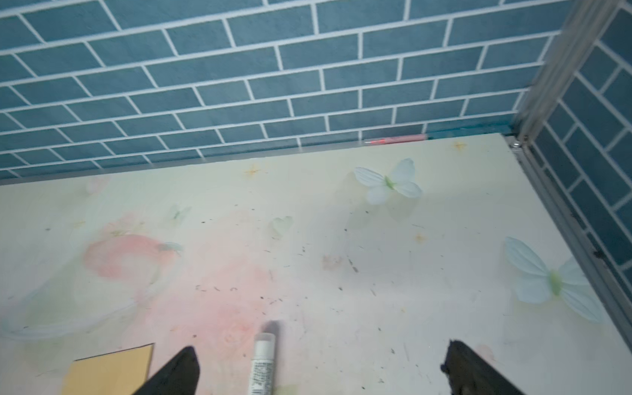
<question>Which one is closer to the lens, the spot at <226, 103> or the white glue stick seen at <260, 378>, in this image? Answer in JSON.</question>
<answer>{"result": "white glue stick seen at <260, 378>"}</answer>
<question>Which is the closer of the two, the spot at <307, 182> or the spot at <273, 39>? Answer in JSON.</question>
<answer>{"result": "spot at <273, 39>"}</answer>
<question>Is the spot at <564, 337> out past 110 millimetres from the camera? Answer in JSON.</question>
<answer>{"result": true}</answer>
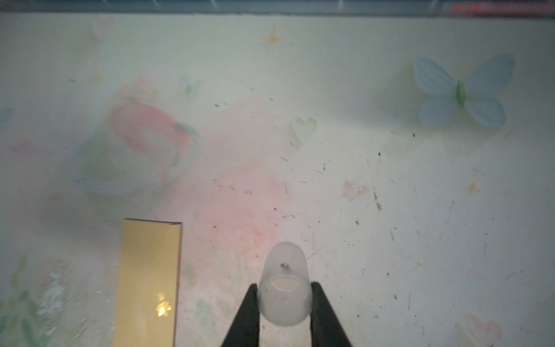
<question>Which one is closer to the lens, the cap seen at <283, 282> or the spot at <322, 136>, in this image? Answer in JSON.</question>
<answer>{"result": "cap seen at <283, 282>"}</answer>
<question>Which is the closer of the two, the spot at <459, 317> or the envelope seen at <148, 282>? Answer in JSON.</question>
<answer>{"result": "spot at <459, 317>"}</answer>
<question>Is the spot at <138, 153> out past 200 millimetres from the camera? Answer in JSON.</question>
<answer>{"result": true}</answer>
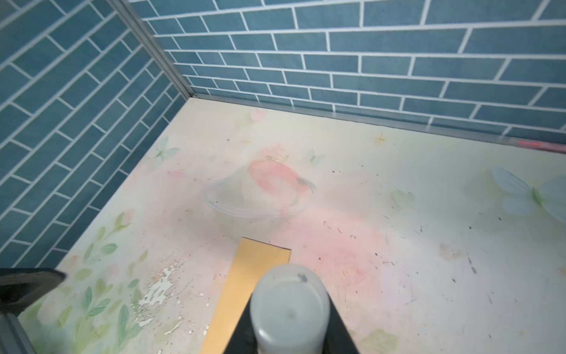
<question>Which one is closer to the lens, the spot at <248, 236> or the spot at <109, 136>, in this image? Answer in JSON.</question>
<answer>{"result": "spot at <248, 236>"}</answer>
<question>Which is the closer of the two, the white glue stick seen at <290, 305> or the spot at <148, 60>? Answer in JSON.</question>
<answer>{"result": "white glue stick seen at <290, 305>"}</answer>
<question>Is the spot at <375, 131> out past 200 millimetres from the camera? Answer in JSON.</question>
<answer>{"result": true}</answer>
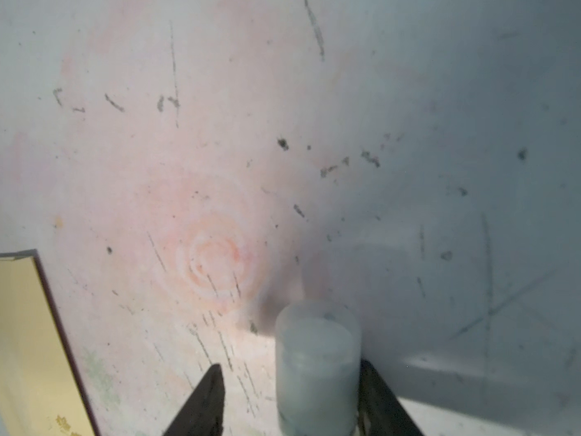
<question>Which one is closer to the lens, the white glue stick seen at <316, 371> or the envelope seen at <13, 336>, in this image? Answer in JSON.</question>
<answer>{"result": "white glue stick"}</answer>
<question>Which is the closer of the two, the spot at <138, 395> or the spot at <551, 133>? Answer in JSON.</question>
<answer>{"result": "spot at <551, 133>"}</answer>
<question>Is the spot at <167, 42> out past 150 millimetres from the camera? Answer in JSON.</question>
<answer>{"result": false}</answer>
